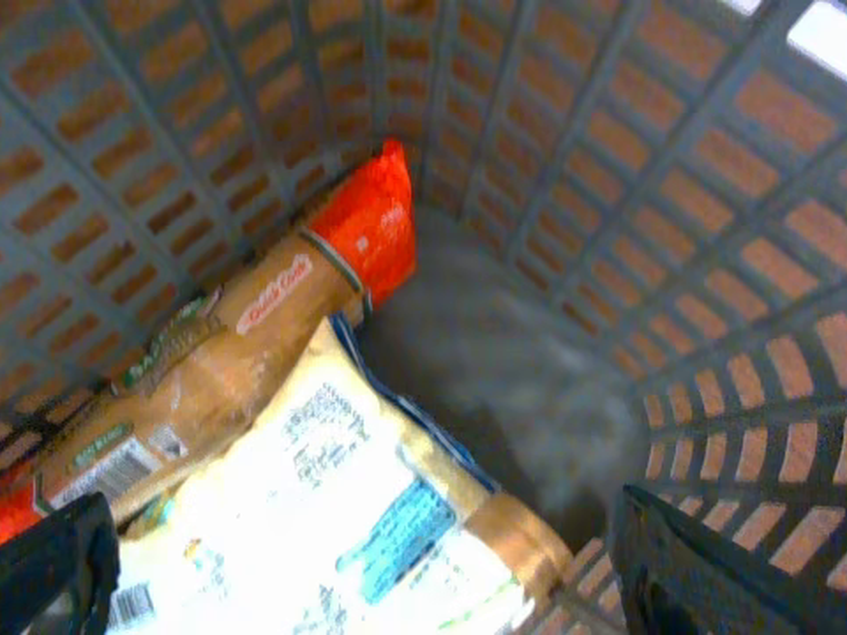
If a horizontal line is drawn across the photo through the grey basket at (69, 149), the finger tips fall below it.
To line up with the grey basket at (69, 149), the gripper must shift left.
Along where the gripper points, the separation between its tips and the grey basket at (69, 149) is 14.0 cm.
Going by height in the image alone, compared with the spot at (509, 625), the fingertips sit higher.
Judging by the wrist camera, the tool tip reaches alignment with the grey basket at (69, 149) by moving up.
